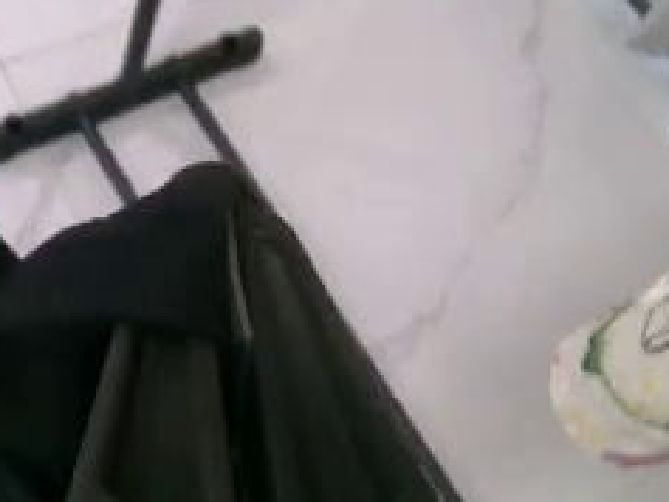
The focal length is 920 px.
Measured from the camera, point (444, 139) is 1.27 metres away.
Point (515, 280) is at a depth of 1.22 metres.
The Euclidean distance from point (489, 198) to point (515, 280) measures 0.11 metres.
A straight line from point (444, 139) to point (568, 207) would be 0.18 metres long.
